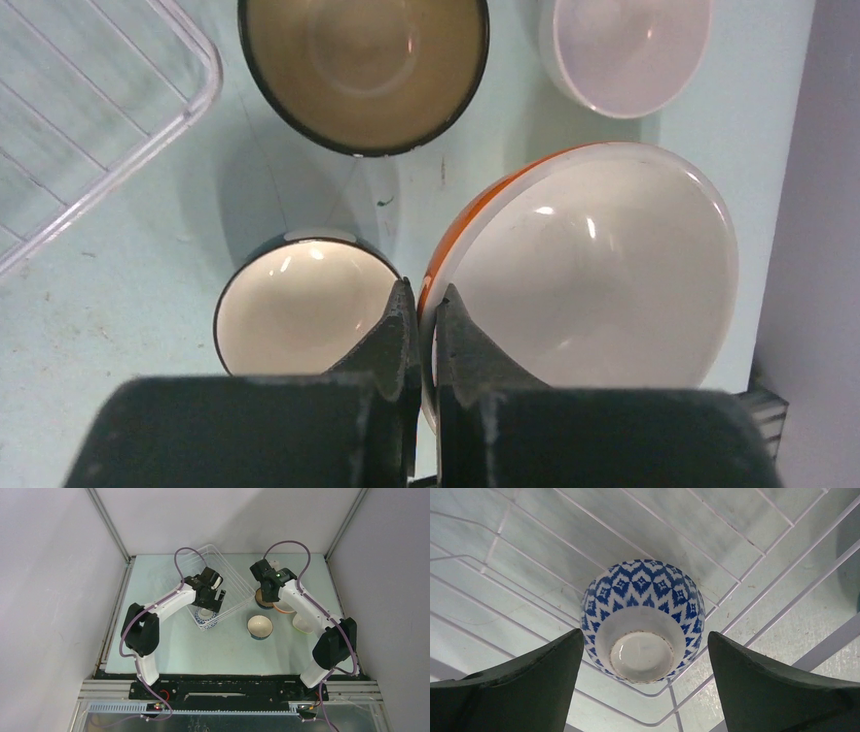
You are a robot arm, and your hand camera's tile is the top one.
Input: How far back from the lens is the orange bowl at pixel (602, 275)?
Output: about 0.168 meters
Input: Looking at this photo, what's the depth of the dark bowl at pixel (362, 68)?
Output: about 0.274 meters
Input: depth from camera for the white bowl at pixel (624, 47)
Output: about 0.323 meters
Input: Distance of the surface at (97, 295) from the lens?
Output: about 0.285 meters
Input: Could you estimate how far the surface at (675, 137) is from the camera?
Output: about 0.357 meters
